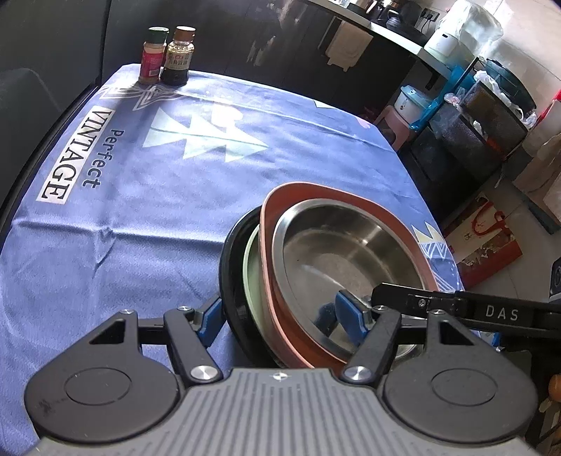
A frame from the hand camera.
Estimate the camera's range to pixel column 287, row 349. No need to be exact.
Close to 10cm.

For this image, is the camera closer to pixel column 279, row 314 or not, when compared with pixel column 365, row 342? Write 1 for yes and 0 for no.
0

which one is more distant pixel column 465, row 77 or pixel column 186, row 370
Looks like pixel column 465, row 77.

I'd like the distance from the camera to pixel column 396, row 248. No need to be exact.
18cm, roughly.

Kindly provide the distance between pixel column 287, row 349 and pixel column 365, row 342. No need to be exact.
I get 4cm.

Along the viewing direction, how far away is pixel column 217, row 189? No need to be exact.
Pixel column 217, row 189 sits about 27cm away.

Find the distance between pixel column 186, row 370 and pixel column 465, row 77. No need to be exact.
About 119cm, straight-line.

